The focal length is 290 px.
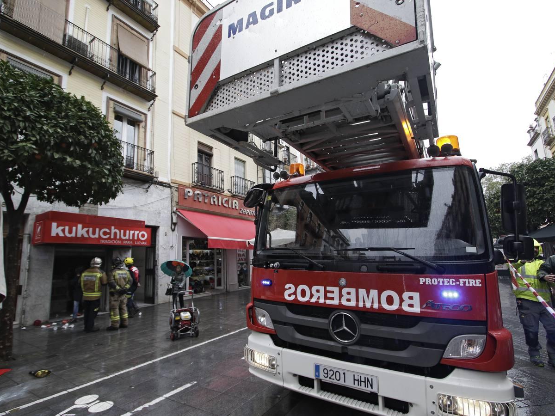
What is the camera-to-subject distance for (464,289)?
2218mm

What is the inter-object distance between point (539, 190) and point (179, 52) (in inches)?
656

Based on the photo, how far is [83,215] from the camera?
7871 millimetres

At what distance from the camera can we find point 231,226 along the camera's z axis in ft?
43.7

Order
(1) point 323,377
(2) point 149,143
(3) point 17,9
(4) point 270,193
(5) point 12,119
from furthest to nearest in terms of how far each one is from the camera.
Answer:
(2) point 149,143 → (3) point 17,9 → (5) point 12,119 → (4) point 270,193 → (1) point 323,377

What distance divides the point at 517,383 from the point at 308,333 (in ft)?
10.7

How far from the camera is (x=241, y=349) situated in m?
5.47

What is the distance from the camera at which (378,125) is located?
3219 millimetres

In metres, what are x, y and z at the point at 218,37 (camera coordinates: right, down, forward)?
(-0.66, -1.89, 3.21)

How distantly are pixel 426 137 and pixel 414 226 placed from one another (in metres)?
1.99

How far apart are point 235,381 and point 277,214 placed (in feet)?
8.06

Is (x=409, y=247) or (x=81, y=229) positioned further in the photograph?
(x=81, y=229)

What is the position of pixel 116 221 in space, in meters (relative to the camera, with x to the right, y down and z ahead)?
(-4.86, 0.41, 8.62)

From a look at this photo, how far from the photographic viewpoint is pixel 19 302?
7.40 metres

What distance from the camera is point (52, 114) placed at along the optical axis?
500 centimetres

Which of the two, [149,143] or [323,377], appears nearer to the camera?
[323,377]

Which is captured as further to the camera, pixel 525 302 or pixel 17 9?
pixel 17 9

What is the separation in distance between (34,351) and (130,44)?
10.4m

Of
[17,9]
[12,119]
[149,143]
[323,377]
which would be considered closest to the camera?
[323,377]

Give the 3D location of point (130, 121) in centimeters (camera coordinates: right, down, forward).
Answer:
(-561, -329, 1090)

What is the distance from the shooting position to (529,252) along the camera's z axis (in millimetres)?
2659

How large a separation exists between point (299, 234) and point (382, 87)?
63.5 inches

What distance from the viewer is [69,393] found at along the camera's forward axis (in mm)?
3766
